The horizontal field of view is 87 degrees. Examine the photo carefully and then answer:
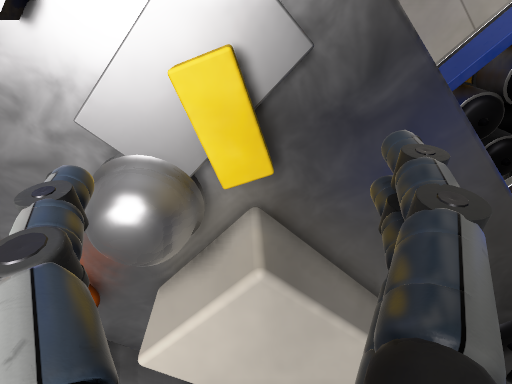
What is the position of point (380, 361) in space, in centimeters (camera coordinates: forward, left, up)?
(4.2, -1.9, -2.6)

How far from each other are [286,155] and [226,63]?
5.16 inches

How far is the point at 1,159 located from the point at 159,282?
0.855ft

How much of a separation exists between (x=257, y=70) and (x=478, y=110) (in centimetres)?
102.8

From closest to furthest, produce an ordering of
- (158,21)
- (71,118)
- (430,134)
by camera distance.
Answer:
(158,21), (71,118), (430,134)

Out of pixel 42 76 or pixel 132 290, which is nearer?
pixel 42 76

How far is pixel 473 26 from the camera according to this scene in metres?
1.055

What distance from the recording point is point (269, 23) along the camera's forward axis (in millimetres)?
240

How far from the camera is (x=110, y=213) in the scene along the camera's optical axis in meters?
0.265

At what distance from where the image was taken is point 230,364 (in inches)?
13.75

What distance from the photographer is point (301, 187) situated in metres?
0.350

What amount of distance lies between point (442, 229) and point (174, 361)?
0.373 m

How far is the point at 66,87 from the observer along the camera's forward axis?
271 mm

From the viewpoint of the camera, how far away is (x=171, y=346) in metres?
0.319

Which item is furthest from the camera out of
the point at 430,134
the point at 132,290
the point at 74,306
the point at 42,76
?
the point at 132,290

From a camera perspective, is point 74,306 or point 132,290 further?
point 132,290

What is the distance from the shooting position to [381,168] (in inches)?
13.40

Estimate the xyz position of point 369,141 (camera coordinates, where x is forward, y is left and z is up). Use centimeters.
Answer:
(31.9, -13.4, 6.0)

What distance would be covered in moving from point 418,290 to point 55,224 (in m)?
0.100

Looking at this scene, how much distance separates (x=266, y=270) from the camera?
26.8 centimetres

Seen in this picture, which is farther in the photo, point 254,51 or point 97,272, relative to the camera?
point 97,272

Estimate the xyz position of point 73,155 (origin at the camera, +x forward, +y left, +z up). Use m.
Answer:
(0.311, 0.210, 0.042)

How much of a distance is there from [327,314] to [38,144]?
1.234ft
